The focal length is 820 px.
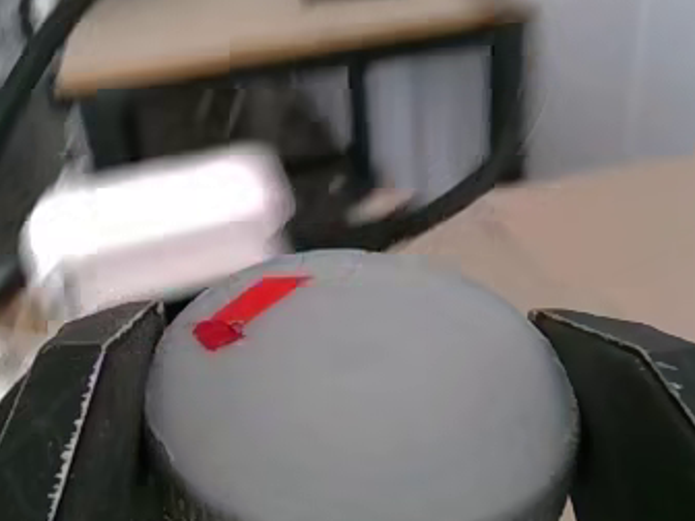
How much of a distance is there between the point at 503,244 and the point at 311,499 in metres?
0.572

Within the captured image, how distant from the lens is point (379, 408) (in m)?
0.088

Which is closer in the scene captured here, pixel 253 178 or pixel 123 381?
pixel 123 381

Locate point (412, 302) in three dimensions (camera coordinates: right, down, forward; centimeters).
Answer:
(0.8, 0.5, 10.2)

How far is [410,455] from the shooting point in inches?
3.26

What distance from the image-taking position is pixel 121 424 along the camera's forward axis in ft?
0.263

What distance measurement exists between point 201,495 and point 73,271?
0.235ft

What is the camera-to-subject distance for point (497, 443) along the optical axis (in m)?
0.084

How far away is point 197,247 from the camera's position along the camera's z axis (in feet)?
0.450

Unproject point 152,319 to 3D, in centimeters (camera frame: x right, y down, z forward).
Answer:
(-2.3, 0.7, 9.7)

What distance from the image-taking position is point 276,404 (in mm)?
88

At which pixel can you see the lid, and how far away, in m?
(363, 424), 0.086 m

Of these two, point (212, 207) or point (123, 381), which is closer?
point (123, 381)

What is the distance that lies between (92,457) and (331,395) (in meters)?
0.028

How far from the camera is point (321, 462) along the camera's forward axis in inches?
3.22

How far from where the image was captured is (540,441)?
0.279 feet

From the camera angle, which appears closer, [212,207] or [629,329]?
[629,329]
